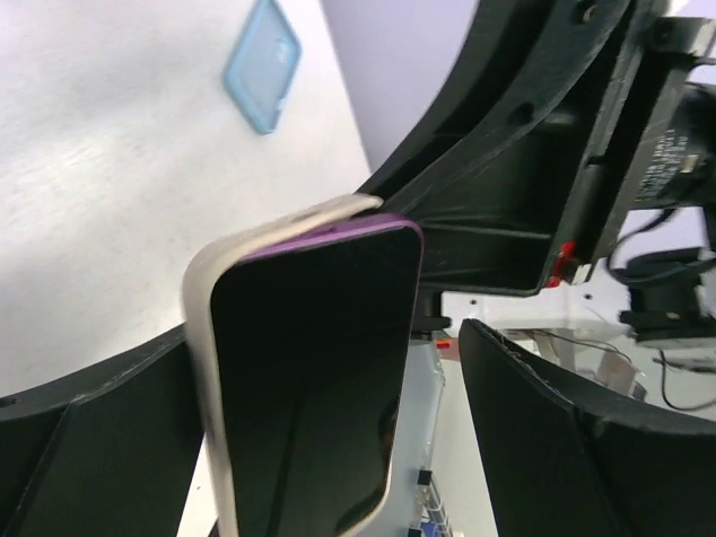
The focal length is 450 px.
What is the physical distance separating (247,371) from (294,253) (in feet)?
0.110

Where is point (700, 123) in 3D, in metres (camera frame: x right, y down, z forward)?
(0.129, -0.055, 0.167)

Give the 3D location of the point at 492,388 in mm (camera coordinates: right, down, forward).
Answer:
(35, 31, 115)

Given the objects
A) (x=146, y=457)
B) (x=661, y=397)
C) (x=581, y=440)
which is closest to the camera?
(x=581, y=440)

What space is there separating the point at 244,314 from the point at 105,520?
0.159 ft

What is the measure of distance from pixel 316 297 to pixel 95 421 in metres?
0.056

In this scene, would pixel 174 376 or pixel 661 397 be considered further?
pixel 661 397

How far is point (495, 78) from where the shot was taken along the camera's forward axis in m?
0.133

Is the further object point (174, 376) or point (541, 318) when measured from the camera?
point (541, 318)

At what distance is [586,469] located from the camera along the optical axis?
6.8cm

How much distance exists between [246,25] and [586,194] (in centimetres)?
41.8

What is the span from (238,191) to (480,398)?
349mm

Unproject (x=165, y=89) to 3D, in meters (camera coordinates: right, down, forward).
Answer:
(-0.150, -0.140, 0.345)

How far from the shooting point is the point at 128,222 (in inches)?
12.04

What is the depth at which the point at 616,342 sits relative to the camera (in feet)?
2.820

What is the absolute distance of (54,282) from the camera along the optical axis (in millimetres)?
257

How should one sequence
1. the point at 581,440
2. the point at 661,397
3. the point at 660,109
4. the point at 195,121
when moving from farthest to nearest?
the point at 661,397 > the point at 195,121 > the point at 660,109 > the point at 581,440

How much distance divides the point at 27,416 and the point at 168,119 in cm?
33.1

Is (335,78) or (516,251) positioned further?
(335,78)

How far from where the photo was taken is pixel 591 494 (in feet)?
0.217

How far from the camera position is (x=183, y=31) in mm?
368

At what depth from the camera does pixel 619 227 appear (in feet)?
0.512

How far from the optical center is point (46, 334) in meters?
0.251
